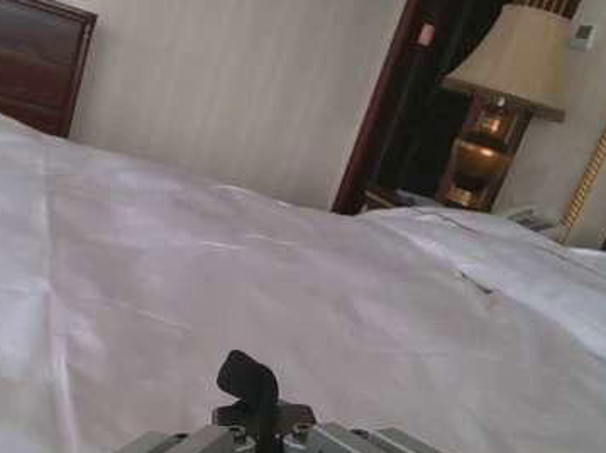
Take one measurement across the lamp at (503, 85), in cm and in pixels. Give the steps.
True span ≈ 71.3 cm
Opposite edges: (495, 197), (510, 5)
Span in the image = √((510 - 495)² + (197 - 5)²) = 193 px
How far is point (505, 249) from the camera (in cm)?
133.8
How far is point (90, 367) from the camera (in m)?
0.472
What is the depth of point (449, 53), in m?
3.441
